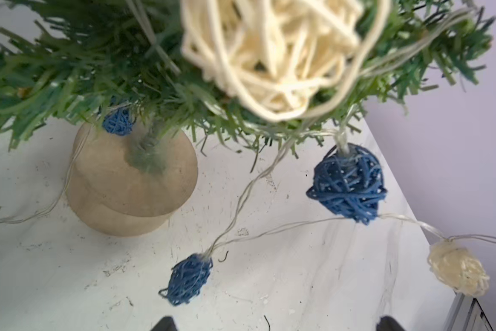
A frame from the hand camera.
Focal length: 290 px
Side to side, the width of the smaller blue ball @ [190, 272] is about 2.3 centimeters.
